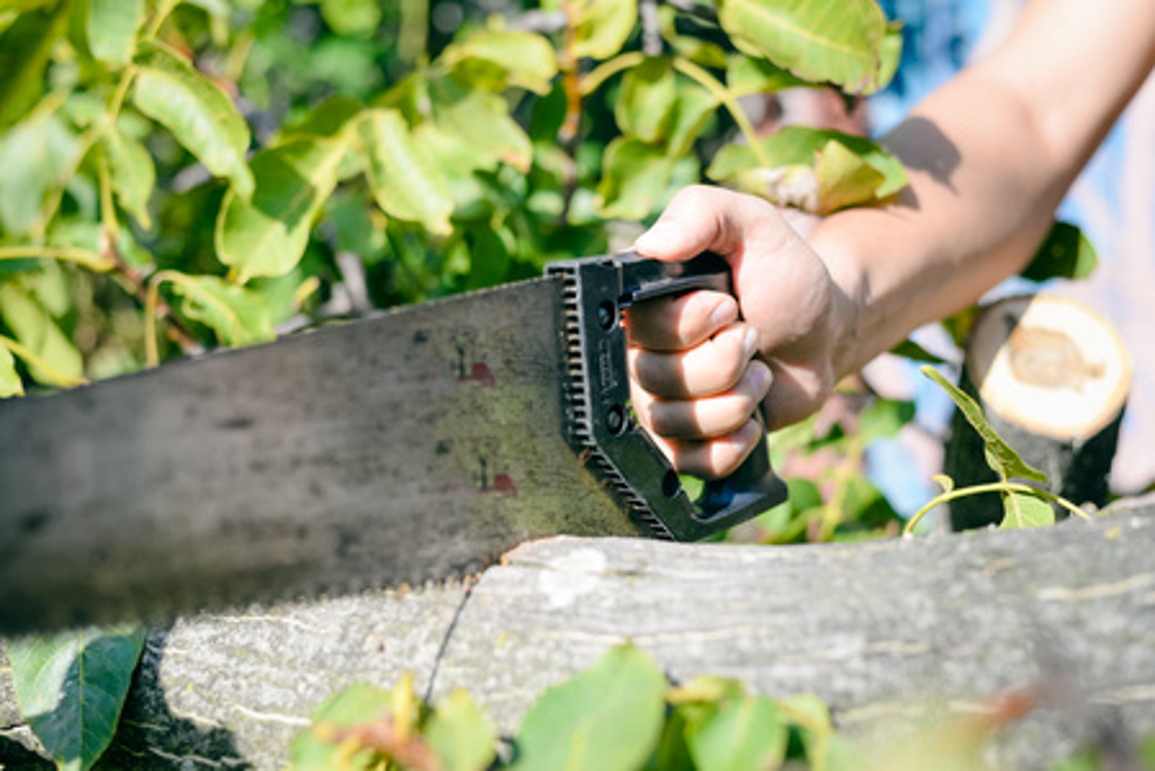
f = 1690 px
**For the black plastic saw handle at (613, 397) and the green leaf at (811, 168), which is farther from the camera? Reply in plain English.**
The green leaf is farther.

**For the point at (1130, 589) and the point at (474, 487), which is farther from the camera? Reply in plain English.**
The point at (474, 487) is farther.

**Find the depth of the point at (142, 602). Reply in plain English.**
Approximately 23.8 inches.

